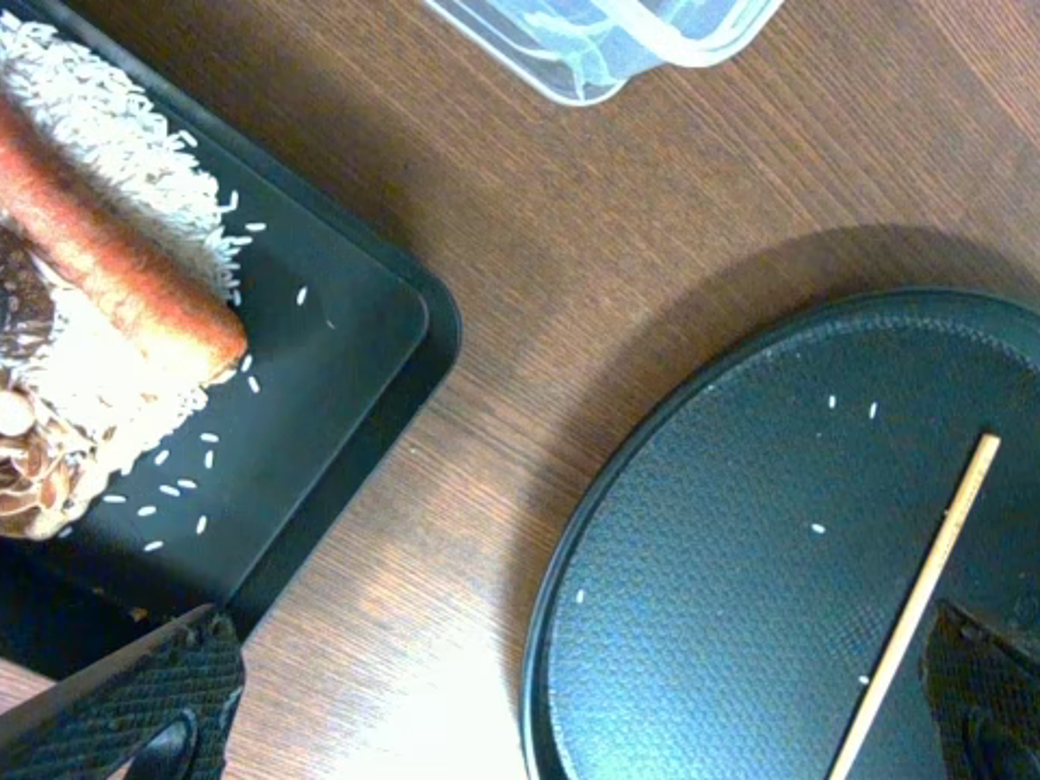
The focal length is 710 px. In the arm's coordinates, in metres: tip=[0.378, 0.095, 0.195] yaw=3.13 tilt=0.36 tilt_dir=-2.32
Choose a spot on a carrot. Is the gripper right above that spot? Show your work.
Carrot: at (178, 323)
Spot straight below the gripper: (461, 380)
Offset right in the image ~ -0.093 m
Offset up in the image ~ 0.028 m
Image right, in the arm's axes = (cos(yaw), sin(yaw)) = (cos(3.13), sin(3.13)) = (-1.000, 0.012)
Image up, in the arm's axes = (-sin(yaw), cos(yaw)) = (-0.012, -1.000)
Move = offset right * image right + offset up * image up = -0.093 * (-1.000, 0.012) + 0.028 * (-0.012, -1.000) = (0.093, -0.029) m
New position = tip + move = (0.378, 0.095) + (0.093, -0.029) = (0.471, 0.066) m
Length of the move = sqrt(0.093**2 + (-0.029)**2) = 0.097 m
Lined up (within 0.02 m)? 0.097 >= 0.02, so no
